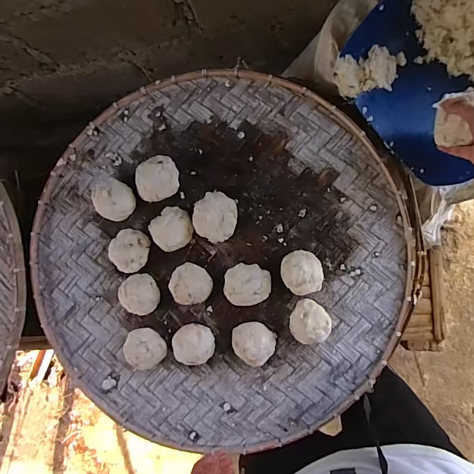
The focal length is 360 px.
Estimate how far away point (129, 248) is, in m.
0.677
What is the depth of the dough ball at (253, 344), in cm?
64.9
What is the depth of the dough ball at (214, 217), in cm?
66.8
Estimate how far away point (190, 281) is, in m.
0.657
